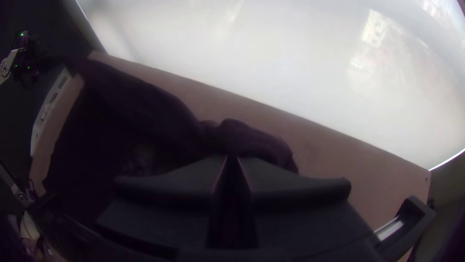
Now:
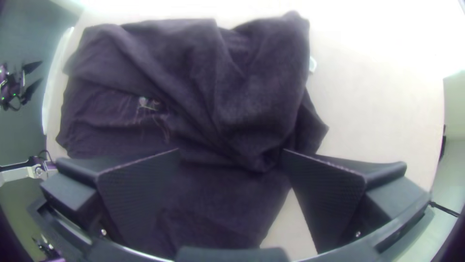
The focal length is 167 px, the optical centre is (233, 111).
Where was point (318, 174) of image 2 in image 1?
on the gripper
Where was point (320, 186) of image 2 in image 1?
on the gripper
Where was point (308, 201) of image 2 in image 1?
on the gripper
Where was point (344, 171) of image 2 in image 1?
on the gripper
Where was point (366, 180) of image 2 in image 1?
on the gripper
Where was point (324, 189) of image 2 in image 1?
on the gripper
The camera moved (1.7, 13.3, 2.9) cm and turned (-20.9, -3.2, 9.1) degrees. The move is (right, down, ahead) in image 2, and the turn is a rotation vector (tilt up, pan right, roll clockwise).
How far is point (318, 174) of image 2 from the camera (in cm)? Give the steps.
Same point in image 1: it moves with the camera, so can't triangulate
Estimated depth ≈ 6.5 cm
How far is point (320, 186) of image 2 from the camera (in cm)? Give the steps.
Same point in image 1: it moves with the camera, so can't triangulate
Estimated depth ≈ 6.3 cm
